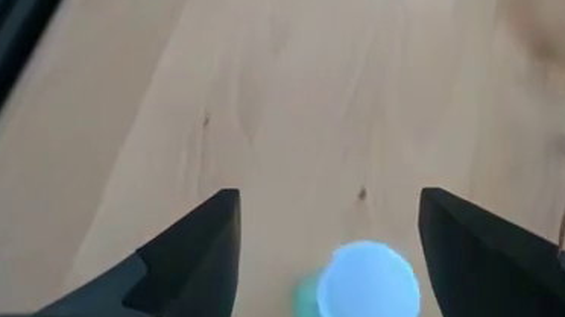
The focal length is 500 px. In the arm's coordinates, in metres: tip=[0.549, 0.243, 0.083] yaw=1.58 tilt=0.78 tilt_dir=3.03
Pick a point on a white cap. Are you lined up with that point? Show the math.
White cap: pixel (368, 293)
Spot straight below the gripper: (292, 272)
Offset right in the picture ≈ 0.013 m
Offset up in the picture ≈ -0.013 m
Picture right, in the arm's axes = (cos(yaw), sin(yaw)) = (cos(1.58), sin(1.58)) = (-0.009, 1.000)
Picture up, in the arm's axes = (-sin(yaw), cos(yaw)) = (-1.000, -0.009)
Move = offset right × picture right + offset up × picture up = 0.013 × (-0.009, 1.000) + (-0.013) × (-1.000, -0.009) = (0.013, 0.013) m
New position = tip + move = (0.549, 0.243) + (0.013, 0.013) = (0.562, 0.256) m
Length of the move = √(0.013² + 0.013²) = 0.018 m
Lined up (within 0.02 m)? 0.018 < 0.02, so yes
